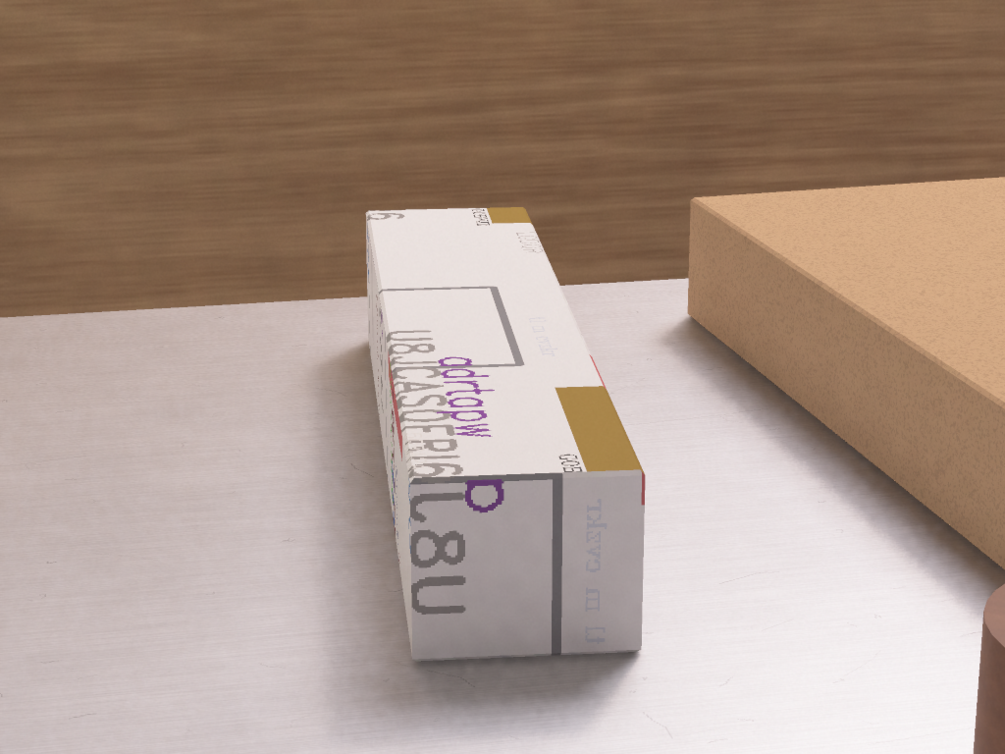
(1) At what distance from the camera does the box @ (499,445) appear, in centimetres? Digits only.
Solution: 40.7
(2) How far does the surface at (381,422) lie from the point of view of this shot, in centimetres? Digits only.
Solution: 51.6
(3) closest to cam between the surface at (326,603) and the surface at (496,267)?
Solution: surface at (326,603)
